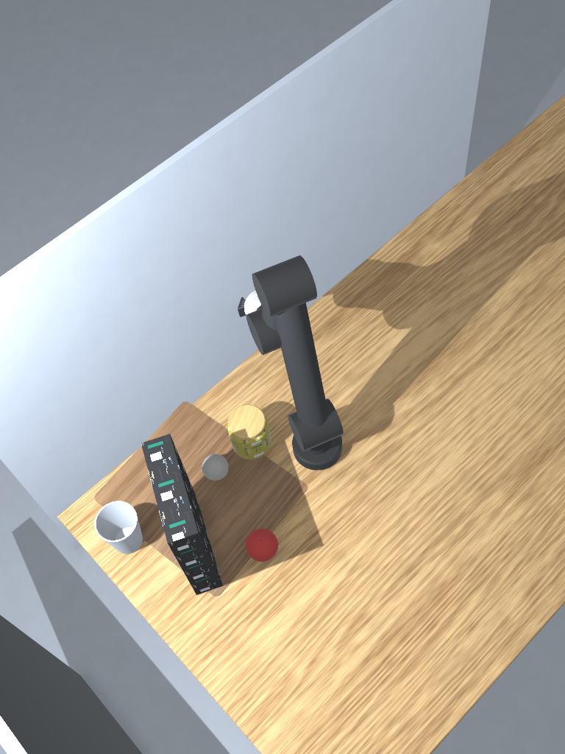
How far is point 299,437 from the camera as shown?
1.718 metres

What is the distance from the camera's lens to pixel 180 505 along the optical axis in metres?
1.466

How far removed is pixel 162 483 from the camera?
1.490 meters

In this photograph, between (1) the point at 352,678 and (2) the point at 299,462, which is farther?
(2) the point at 299,462

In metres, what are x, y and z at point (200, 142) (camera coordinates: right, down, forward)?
(-0.186, -0.533, 1.913)

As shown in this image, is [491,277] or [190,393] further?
[190,393]

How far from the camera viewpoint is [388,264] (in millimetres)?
2082

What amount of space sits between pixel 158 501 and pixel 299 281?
1.490 feet

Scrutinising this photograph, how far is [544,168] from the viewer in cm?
220.6

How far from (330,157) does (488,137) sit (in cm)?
138.7

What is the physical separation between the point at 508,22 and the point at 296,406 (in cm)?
288.3

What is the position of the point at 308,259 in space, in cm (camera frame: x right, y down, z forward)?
(8.0, -36.0, 258.3)

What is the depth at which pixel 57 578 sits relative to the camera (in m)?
2.623

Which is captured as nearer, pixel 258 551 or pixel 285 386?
pixel 258 551

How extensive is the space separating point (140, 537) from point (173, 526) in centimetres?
31.4

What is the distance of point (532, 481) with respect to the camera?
1.760m

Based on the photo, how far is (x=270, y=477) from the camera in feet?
5.933
